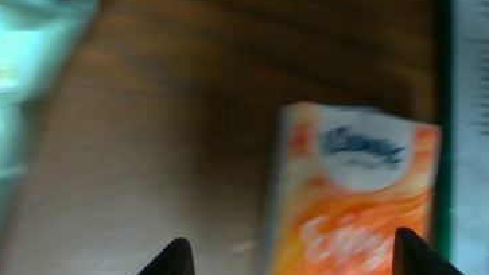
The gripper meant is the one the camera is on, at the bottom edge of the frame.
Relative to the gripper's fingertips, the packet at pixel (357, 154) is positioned 0.02 meters right, 0.00 meters up and 0.05 meters forward.
